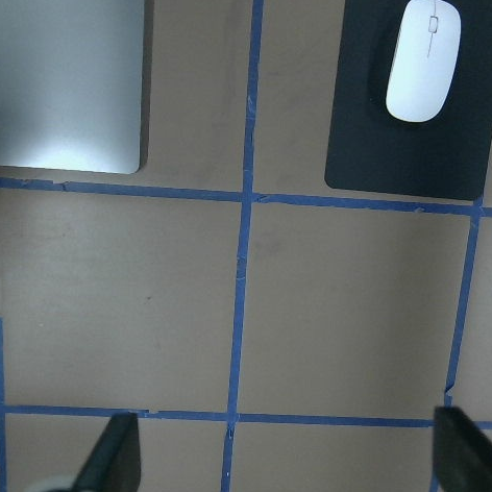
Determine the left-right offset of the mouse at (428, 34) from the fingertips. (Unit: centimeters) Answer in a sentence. To line the gripper up with the mouse at (428, 34), it needs to move 15.4 cm right.
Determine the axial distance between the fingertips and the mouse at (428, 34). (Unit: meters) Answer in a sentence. Only counting the approach direction, the mouse at (428, 34) is forward of the fingertip plane by 0.303 m.
